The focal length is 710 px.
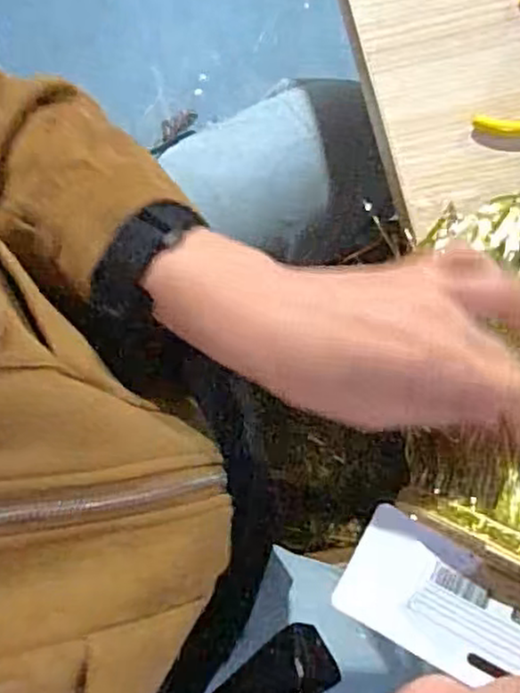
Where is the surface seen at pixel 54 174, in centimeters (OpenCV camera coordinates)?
(-9.5, -8.0, 33.6)

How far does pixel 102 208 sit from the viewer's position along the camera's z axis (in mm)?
333

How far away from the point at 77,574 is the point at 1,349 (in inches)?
3.43

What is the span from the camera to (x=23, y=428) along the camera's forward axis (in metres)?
0.24

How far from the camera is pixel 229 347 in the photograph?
32.5 centimetres

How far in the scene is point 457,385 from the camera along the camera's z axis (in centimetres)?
30.3

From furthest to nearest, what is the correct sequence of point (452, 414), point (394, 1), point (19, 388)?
point (394, 1) > point (452, 414) > point (19, 388)

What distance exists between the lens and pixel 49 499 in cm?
25.4

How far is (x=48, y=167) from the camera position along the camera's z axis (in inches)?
13.29

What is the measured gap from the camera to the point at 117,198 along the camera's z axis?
33.8 centimetres

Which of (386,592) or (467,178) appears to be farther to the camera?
(467,178)

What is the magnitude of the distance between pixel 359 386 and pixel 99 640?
14.6cm

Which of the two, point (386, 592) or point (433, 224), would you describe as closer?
point (386, 592)

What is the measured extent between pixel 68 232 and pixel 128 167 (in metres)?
0.05

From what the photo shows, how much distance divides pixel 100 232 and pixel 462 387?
17.8 centimetres

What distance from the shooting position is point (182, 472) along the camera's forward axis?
305mm

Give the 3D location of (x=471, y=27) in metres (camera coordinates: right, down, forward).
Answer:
(0.125, -0.188, 0.417)

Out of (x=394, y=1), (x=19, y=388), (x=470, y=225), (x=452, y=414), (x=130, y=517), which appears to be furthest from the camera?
(x=394, y=1)

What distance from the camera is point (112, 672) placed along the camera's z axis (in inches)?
10.03

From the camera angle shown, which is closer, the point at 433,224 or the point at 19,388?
the point at 19,388

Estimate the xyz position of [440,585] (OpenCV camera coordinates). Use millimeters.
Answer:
(86, 114, 334)

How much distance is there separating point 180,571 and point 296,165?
400 mm
